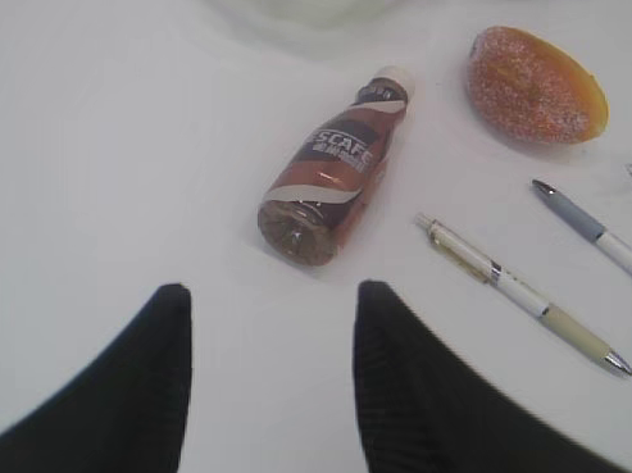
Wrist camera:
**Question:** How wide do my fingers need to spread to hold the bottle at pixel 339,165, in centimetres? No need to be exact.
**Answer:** 5 centimetres

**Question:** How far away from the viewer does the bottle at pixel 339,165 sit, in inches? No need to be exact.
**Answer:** 15 inches

